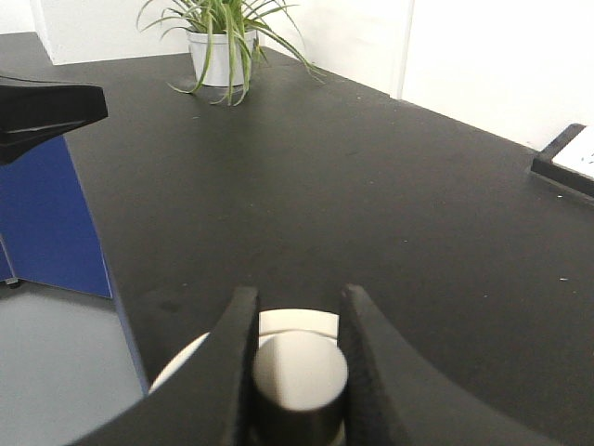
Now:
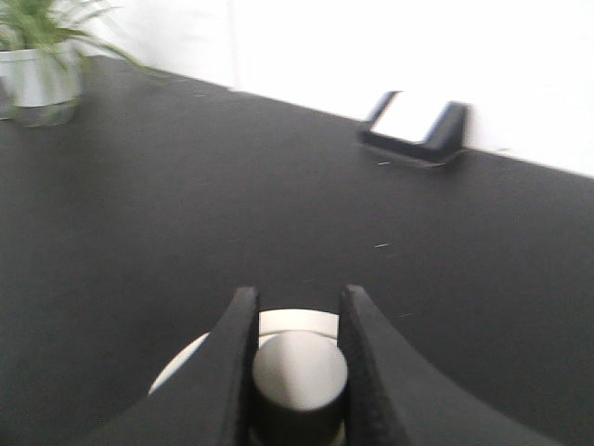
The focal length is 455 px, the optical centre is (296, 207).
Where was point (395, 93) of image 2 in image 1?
[581, 127]
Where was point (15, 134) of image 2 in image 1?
[196, 107]
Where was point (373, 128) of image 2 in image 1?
[553, 159]
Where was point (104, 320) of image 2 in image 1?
[285, 287]
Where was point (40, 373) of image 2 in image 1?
hidden
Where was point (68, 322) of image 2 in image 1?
[254, 282]
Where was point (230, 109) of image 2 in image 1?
[391, 115]
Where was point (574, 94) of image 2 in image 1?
out of view
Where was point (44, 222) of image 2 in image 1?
[227, 190]
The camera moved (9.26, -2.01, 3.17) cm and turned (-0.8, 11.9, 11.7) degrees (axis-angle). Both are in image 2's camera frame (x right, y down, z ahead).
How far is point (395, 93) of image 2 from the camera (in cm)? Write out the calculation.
Same point in image 1: (581, 127)
Lens distortion: small
Without the rotation = (581, 127) rotated by (0.8, -11.9, -11.7) degrees = (444, 86)
Shift in x = 444 − 395 = 49 px
Pixels from centre = 444 − 296 = 148 px
Depth = (focal length × move right − pixels from centre × move ahead) ÷ shift = (455 × 9.26 − 148 × 3.17) ÷ 49 = (4213.3 − 469.16) ÷ 49 = 3744.14 ÷ 49 = 76.4 cm
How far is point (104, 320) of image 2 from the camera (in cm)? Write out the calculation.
Same point in image 1: (285, 287)
Lens distortion: small
Without the rotation = (285, 287) rotated by (0.8, -11.9, -11.7) degrees = (206, 293)
Shift in x = 206 − 104 = 102 px
Pixels from centre = 206 − 296 = -90 px
Depth = (focal length × move right − pixels from centre × move ahead) ÷ shift = (455 × 9.26 − (-90) × 3.17) ÷ 102 = (4213.3 − (-285.3)) ÷ 102 = 4498.6 ÷ 102 = 44.1 cm
